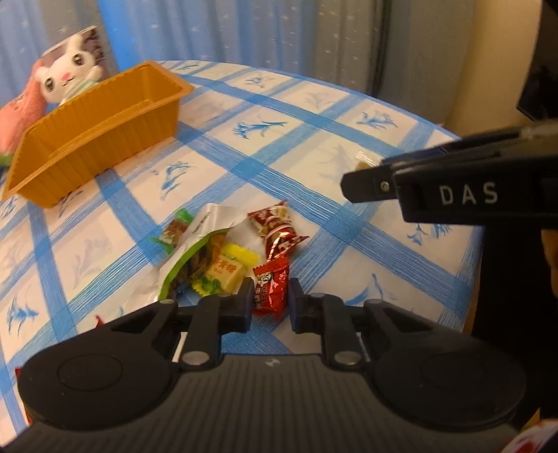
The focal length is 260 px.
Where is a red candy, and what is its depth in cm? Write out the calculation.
Position in the image: (272, 221)
Endpoints: (270, 206), (289, 253)
Size in pixels = √((289 - 270)² + (253 - 206)²) = 51 px
Physical size ≈ 3.9 cm
Depth = focal length · physical size / size in pixels = 260 · 3.9 / 51 = 19.9 cm
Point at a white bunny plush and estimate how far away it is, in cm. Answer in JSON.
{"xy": [74, 73], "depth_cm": 31.6}
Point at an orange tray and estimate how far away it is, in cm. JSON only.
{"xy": [93, 137], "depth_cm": 21.8}
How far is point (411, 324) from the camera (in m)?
0.07
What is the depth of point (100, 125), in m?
0.35
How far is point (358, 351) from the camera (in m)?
0.06
